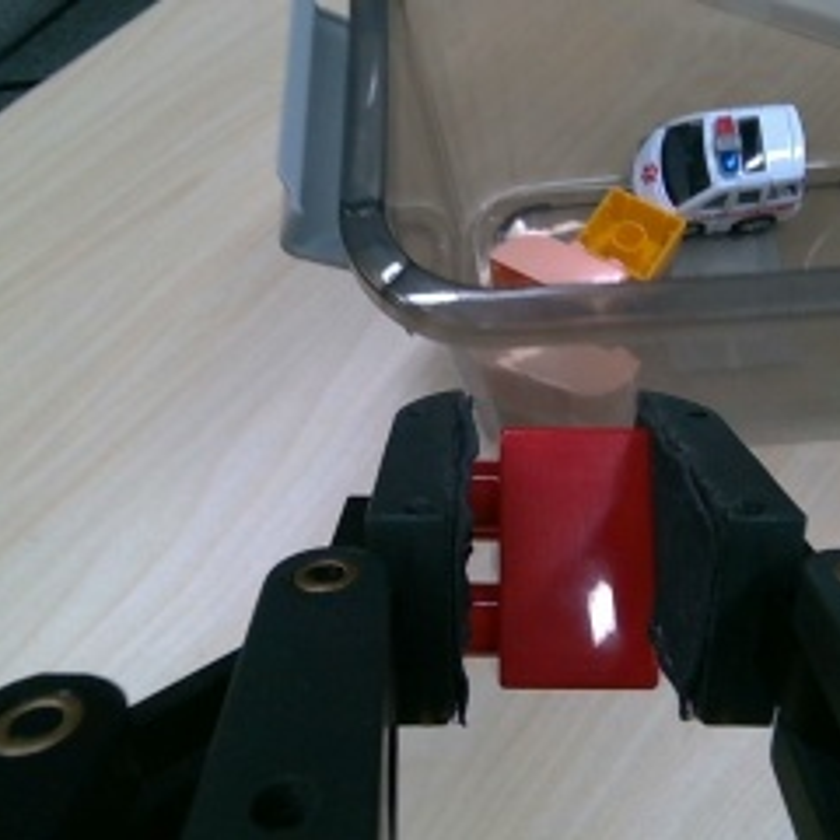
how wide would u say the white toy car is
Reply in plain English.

The width of the white toy car is 6.3 centimeters.

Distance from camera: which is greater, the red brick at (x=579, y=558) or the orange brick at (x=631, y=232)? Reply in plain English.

Of the red brick at (x=579, y=558) and the orange brick at (x=631, y=232), the one sitting further away is the orange brick.

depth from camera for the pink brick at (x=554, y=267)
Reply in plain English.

In camera coordinates, the pink brick at (x=554, y=267) has a depth of 27.2 centimeters.

